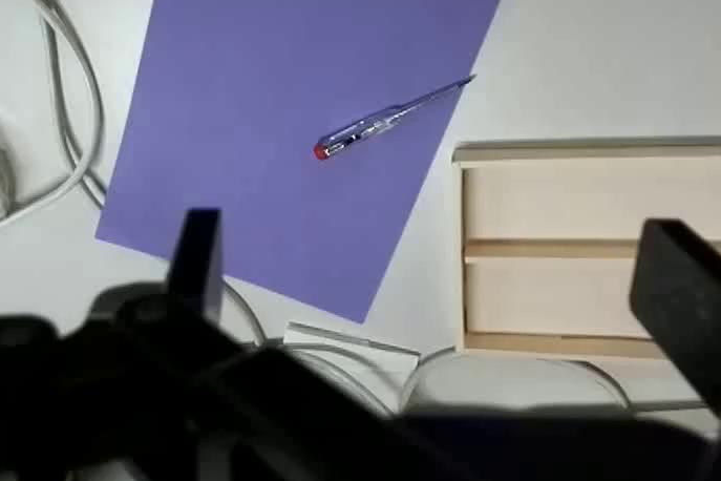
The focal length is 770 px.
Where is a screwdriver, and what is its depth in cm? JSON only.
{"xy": [388, 116], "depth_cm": 62.4}
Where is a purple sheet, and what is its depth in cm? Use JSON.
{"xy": [244, 58], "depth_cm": 63.3}
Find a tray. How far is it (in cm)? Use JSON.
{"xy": [620, 192], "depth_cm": 60.6}
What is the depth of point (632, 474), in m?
0.09
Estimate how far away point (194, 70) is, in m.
0.65
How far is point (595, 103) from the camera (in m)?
0.59
